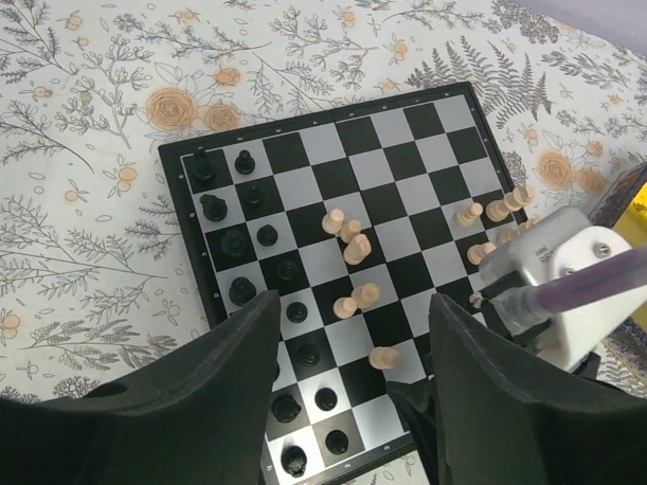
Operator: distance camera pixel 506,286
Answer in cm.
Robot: It's roughly 15.0 cm from the lens.
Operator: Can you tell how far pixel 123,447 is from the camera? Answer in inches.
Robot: Approximately 2.1 in.
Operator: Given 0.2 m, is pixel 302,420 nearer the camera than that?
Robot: No
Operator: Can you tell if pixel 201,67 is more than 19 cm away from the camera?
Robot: Yes
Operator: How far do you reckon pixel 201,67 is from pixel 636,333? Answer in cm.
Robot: About 42.6 cm, straight-line.
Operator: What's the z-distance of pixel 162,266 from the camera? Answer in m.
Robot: Depth: 0.355 m.
